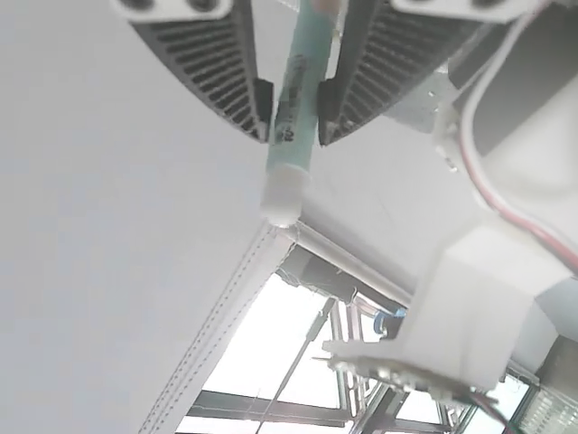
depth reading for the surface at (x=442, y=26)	7.7 cm
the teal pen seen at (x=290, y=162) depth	11.8 cm
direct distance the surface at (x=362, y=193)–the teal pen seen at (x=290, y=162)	54.2 cm
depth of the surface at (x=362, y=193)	64.4 cm
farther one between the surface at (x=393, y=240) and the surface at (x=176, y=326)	The surface at (x=393, y=240)
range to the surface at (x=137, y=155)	44.1 cm
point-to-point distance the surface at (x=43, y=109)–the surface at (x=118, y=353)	30.0 cm
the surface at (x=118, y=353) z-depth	50.9 cm
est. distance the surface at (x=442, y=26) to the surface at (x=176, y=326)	52.7 cm
